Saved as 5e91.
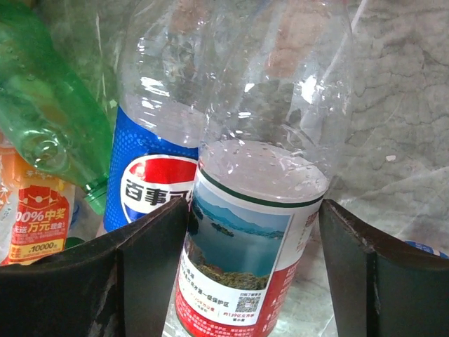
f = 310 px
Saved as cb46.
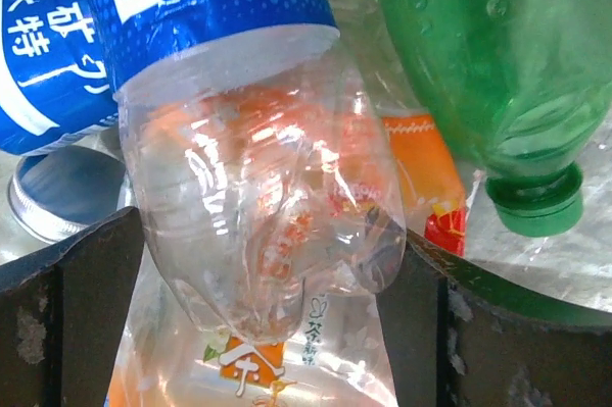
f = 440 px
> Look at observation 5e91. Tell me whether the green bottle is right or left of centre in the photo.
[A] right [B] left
[B]
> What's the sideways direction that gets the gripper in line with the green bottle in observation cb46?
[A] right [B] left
[A]
